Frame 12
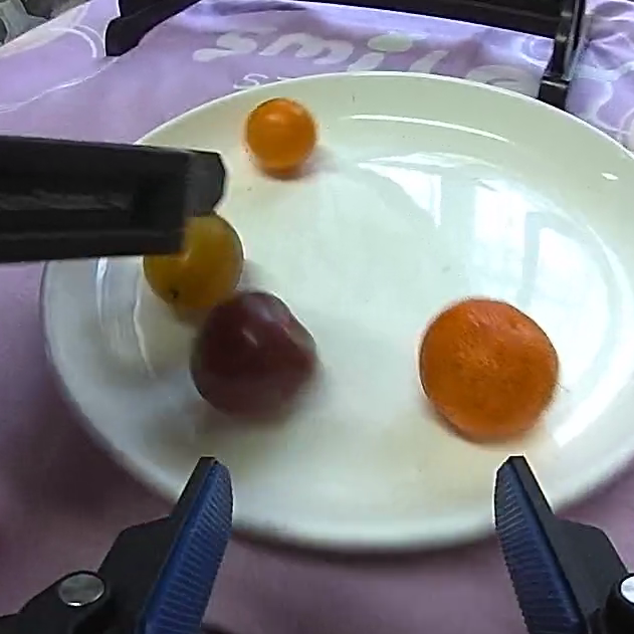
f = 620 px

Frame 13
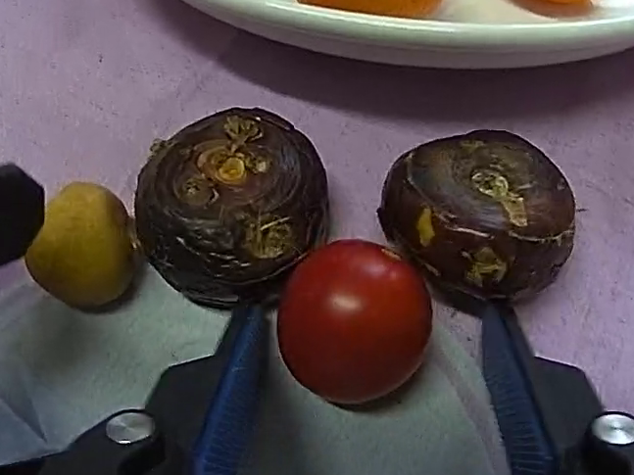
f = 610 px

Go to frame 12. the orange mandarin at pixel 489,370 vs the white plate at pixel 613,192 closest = The orange mandarin
